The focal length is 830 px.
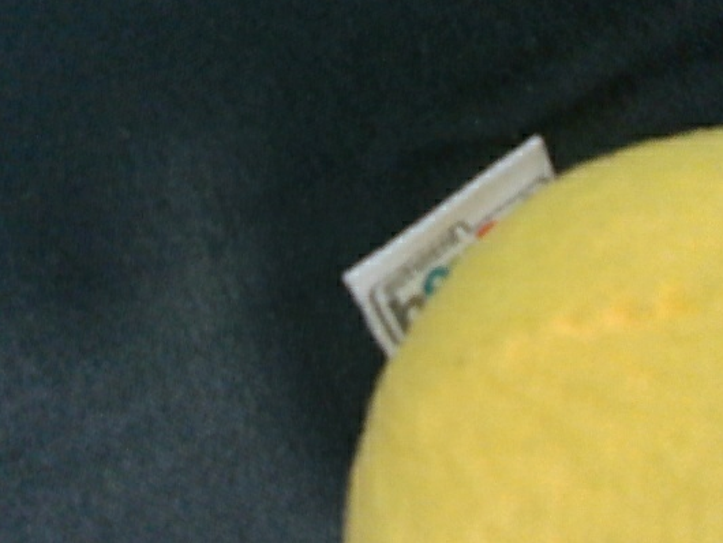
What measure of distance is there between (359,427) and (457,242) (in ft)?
0.103

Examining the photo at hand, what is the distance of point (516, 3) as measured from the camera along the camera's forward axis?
102 millimetres

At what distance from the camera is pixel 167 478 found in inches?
4.04

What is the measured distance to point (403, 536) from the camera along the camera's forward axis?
0.171ft

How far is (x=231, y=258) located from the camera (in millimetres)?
103

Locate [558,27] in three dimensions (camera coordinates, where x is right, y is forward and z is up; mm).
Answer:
(24, 101, 30)

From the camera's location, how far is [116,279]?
10.3 cm

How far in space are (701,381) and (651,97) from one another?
6.4cm

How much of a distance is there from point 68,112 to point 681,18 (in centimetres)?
7.6

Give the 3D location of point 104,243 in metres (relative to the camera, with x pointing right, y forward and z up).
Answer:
(-0.032, 0.103, 0.003)

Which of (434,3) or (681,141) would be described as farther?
(434,3)

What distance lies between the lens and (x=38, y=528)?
0.339ft

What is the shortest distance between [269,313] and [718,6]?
0.066 meters

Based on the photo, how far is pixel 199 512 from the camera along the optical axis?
102 mm

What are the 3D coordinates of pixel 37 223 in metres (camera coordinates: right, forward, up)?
(-0.040, 0.104, 0.006)

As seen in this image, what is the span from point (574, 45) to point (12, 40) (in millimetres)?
69

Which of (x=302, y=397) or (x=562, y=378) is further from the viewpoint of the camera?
(x=302, y=397)

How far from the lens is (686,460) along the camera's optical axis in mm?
43

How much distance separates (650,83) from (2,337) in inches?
3.35

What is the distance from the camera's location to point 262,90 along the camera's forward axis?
0.337ft

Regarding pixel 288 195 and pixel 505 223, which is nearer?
pixel 505 223
